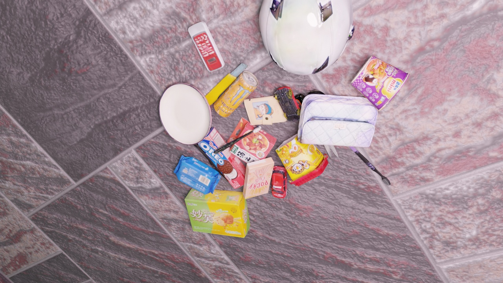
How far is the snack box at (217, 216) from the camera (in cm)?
128.9
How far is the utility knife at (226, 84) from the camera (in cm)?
104.7
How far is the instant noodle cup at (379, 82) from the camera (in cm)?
87.3
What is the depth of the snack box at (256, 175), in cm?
113.5
